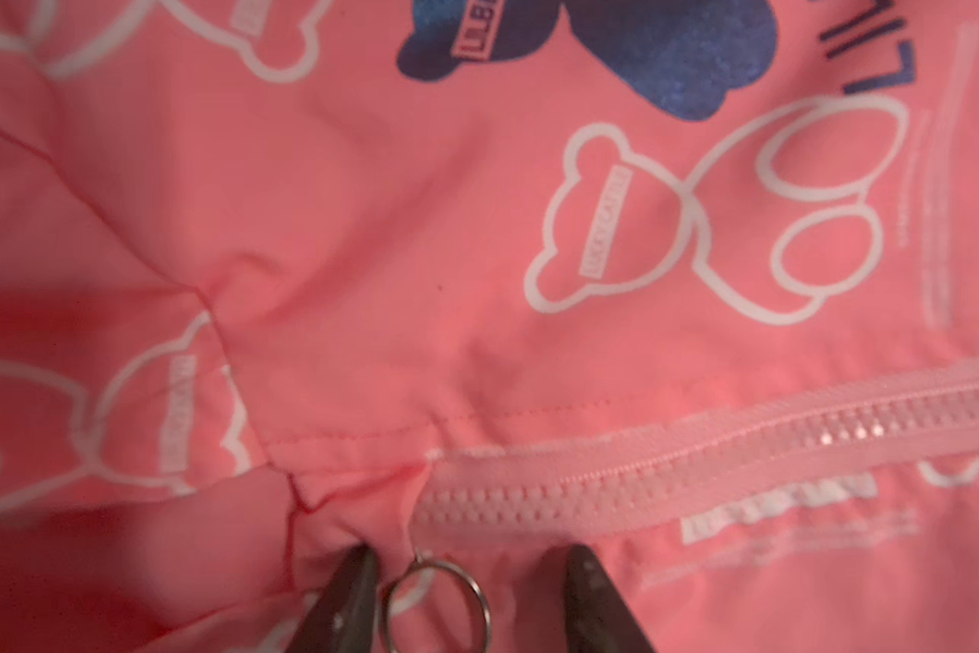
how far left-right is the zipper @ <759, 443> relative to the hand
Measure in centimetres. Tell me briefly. The lateral offset of the zipper @ <759, 443> from the gripper fingertips is 5.5 cm right.
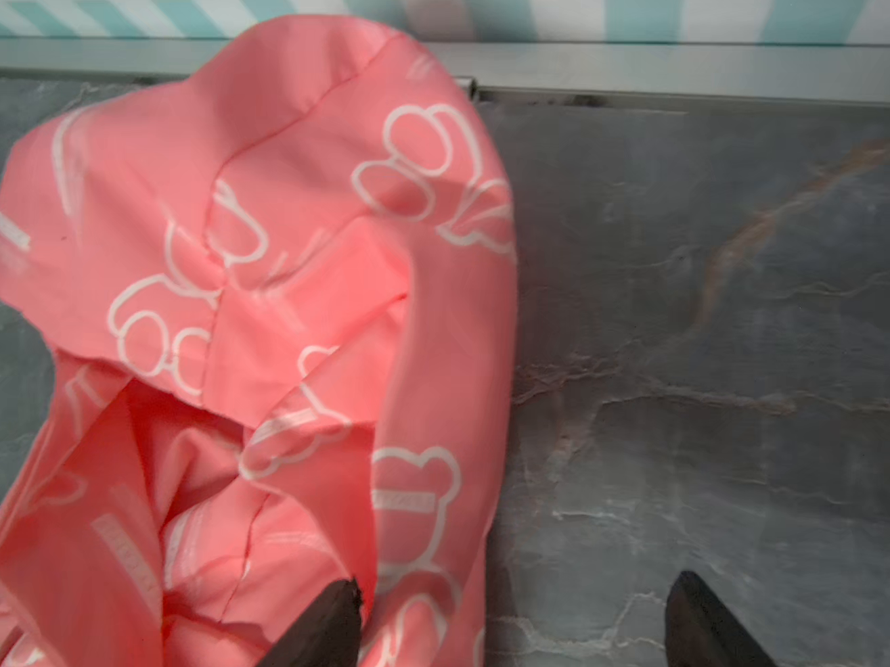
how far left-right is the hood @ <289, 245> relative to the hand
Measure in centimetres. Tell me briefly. The lateral offset of the hood @ <289, 245> from the gripper fingertips is 6.2 cm left.
